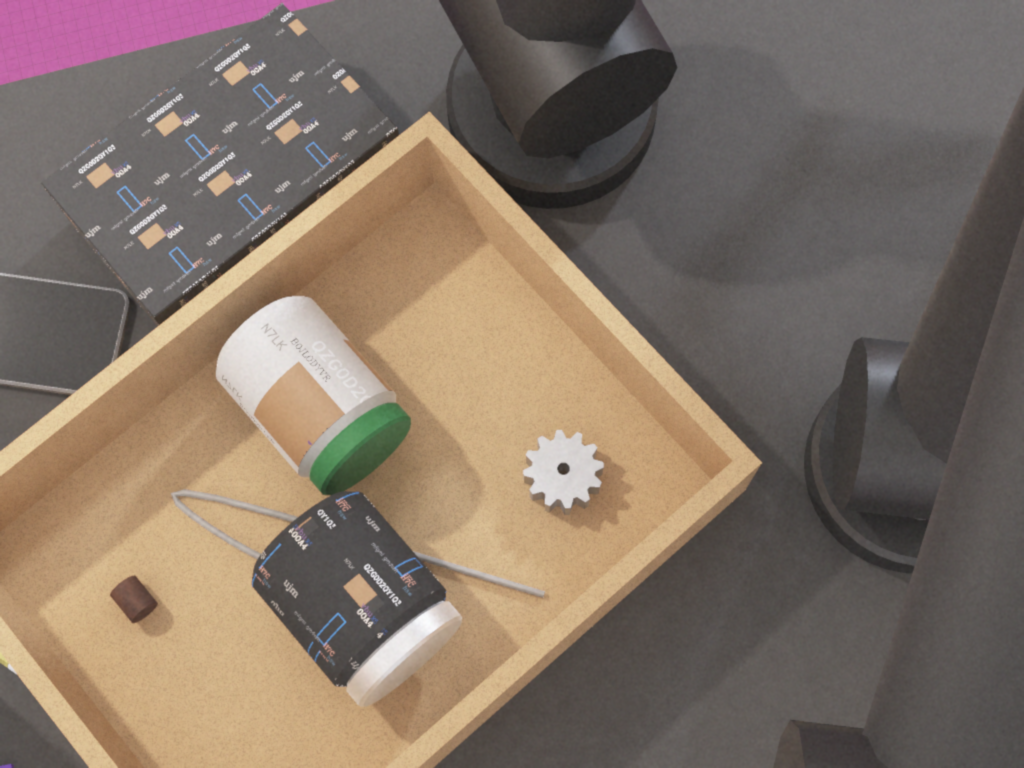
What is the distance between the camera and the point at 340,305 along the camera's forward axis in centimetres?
101.7

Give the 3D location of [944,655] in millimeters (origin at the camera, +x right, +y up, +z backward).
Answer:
(147, -92, -531)

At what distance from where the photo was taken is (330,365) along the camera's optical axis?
92.9 cm

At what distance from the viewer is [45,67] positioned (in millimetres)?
1890

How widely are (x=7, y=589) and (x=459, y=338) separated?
0.323 meters

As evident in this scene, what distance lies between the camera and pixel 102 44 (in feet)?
6.227

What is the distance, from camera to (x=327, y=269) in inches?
40.31

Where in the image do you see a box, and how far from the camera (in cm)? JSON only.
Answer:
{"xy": [219, 162], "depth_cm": 97.8}

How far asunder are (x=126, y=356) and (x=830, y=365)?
44.1 centimetres

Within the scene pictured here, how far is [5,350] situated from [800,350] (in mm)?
513

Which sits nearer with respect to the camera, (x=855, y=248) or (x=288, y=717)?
(x=288, y=717)

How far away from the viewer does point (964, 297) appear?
2.446ft

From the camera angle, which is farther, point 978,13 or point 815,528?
point 978,13

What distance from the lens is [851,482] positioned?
2.861 feet

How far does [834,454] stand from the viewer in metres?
0.940

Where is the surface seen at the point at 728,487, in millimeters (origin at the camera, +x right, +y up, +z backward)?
(126, -60, -906)

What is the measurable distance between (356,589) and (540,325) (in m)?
0.230

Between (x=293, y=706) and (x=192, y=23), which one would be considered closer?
(x=293, y=706)

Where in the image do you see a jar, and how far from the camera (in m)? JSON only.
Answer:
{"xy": [355, 596], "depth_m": 0.874}
